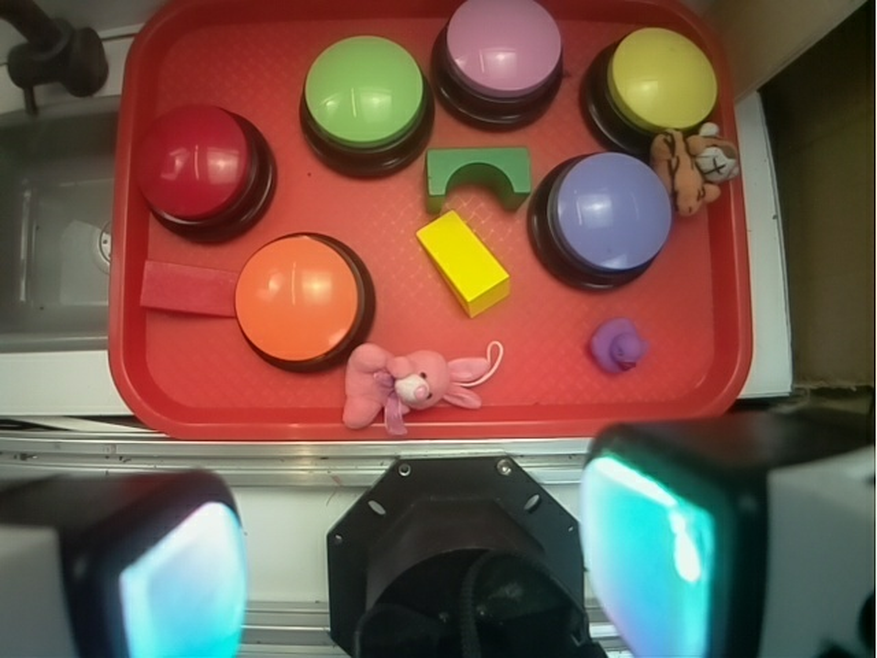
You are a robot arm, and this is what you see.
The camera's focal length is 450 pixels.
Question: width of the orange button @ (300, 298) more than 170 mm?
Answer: No

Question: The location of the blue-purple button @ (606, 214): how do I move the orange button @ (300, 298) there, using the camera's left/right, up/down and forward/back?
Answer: 177 mm to the right, 50 mm up and 5 mm forward

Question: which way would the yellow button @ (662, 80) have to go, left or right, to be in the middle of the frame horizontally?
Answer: Left

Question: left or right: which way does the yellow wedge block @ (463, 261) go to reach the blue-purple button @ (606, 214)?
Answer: Right

